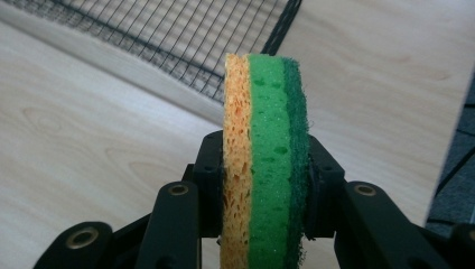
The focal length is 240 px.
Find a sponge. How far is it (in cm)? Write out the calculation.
Location: (264, 126)
Edges: (225, 161), (307, 163)
Span in the image = sqrt((307 - 225)**2 + (163 - 161)**2) = 82 px
True span ~ 2.6 cm
Distance = focal length * true span / span in the image = 240 * 2.6 / 82 = 7.6 cm
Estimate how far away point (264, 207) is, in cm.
7.3
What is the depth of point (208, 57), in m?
0.250
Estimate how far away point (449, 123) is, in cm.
23.3
